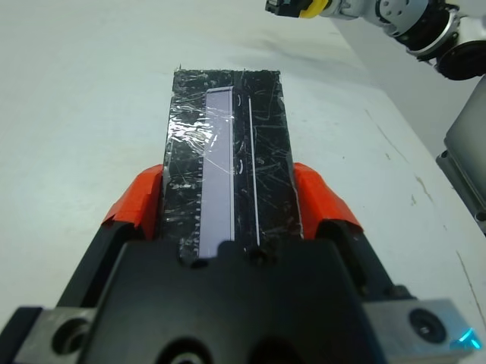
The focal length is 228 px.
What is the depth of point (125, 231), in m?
0.08
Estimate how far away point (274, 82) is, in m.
0.14
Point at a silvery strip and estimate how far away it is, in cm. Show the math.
Position in the image: (219, 152)
Endpoints: (203, 171), (233, 172)
Size in pixels = √((233 - 203)² + (172 - 171)²) = 30 px
Real size ≈ 1.5 cm
Depth = focal length · real size / size in pixels = 228 · 1.5 / 30 = 11.4 cm
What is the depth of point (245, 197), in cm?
10.4
